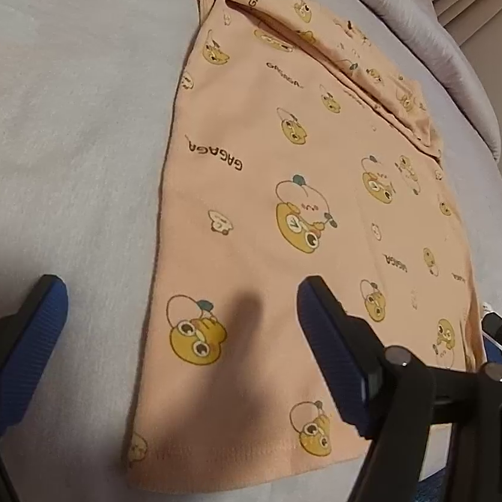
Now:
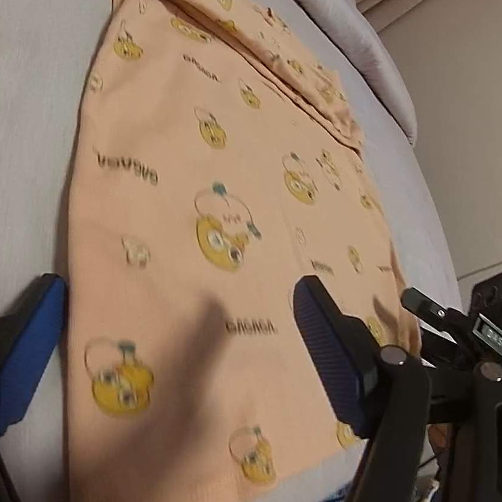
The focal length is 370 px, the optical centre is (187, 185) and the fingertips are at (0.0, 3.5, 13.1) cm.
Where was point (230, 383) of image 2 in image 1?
[297, 353]
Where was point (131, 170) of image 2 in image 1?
[218, 157]
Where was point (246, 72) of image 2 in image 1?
[327, 80]
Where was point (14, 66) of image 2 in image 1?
[116, 65]
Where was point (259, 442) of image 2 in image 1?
[319, 416]
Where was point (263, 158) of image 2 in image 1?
[342, 158]
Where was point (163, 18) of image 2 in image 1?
[247, 29]
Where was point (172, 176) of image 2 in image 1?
[255, 165]
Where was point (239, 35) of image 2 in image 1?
[318, 44]
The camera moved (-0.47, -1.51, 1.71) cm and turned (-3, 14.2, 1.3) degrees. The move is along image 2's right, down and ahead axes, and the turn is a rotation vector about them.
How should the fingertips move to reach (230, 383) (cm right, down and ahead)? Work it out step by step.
In image 1: (297, 353)
Lens distortion: large, but it mostly cancels out here
Corrected for the turn = (297, 353) rotated by (3, -14.2, -1.3) degrees = (204, 322)
Parallax in y = 322 − 383 = -61 px
Pixels from centre = 322 − 185 = 137 px
Depth = (focal length × move down − pixels from centre × move ahead) / parallax = (370 × (-1.51) − 137 × 1.71) / (-61) = (-558.7 − 234.27) / (-61) = -792.97 / (-61) = 13.0 cm
Right of the camera ≈ 1.7 cm
Down from the camera ≈ 7.8 cm
Offset = (right, down, depth) − fingertips = (1.7, 7.8, 13.0) − (0.0, 3.5, 13.1) = (1.7, 4.3, -0.1) cm
Is that point where the fingertips would close? no
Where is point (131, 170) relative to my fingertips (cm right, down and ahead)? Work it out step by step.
In image 1: (218, 157)
Lens distortion: small
Corrected for the turn = (218, 157) rotated by (3, -14.2, -1.3) degrees = (125, 137)
Parallax in y = 137 − 170 = -33 px
Pixels from centre = 137 − 185 = -48 px
Depth = (focal length × move down − pixels from centre × move ahead) / parallax = (370 × (-1.51) − (-48) × 1.71) / (-33) = (-558.7 − (-82.08)) / (-33) = -476.62 / (-33) = 14.4 cm
Right of the camera = (x − centre x) × depth / focal length = (131 − 187) × 14.4 / 370 = -2.2 cm
Down from the camera = (y − centre y) × depth / focal length = (170 − 185) × 14.4 / 370 = -0.6 cm
Offset = (right, down, depth) − fingertips = (-2.2, -0.6, 14.4) − (0.0, 3.5, 13.1) = (-2.2, -4.1, 1.3) cm
Is that point where the fingertips would close? no
